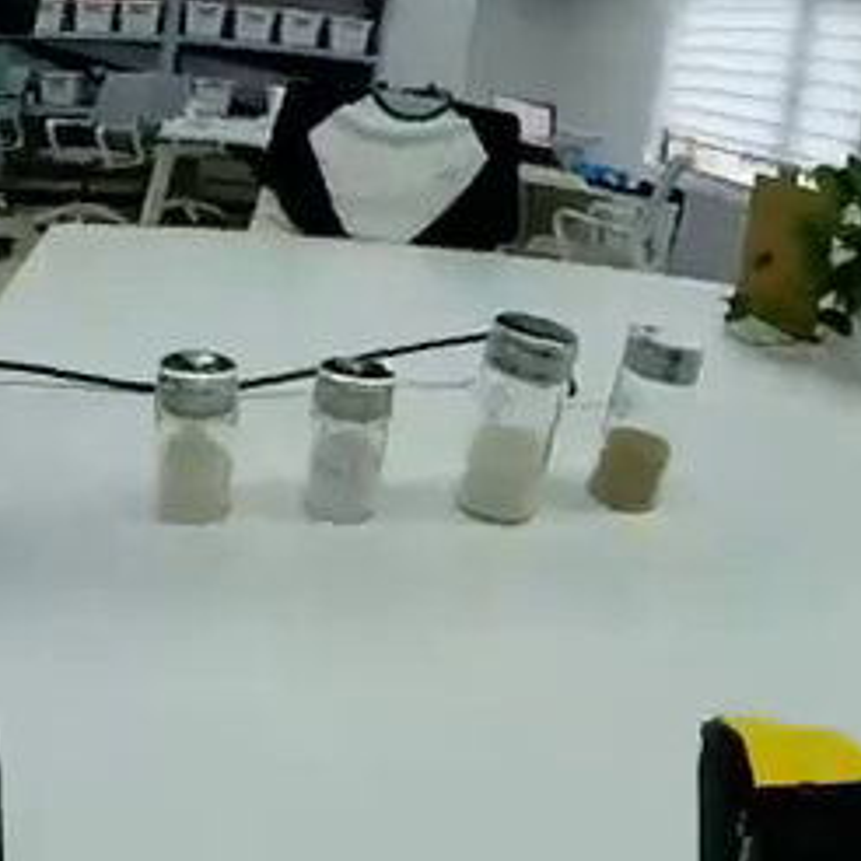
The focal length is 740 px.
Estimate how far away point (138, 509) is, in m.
0.41
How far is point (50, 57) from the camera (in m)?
4.22
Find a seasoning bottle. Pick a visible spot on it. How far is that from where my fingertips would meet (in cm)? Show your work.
Where the fingertips would meet: pixel (343, 694), depth ≈ 12.4 cm
Seasoning bottle: pixel (530, 348), depth ≈ 40.9 cm
Forward = object depth − fingertip depth = 40.9 − 12.4 = 28.5 cm
Right of the fingertips ≈ 10.0 cm
Down from the fingertips ≈ -8.6 cm
Total distance = √(forward² + right² + down²) = √(28.5² + 10.0² + (-8.6)²) = 31.4 cm
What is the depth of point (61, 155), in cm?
386.7
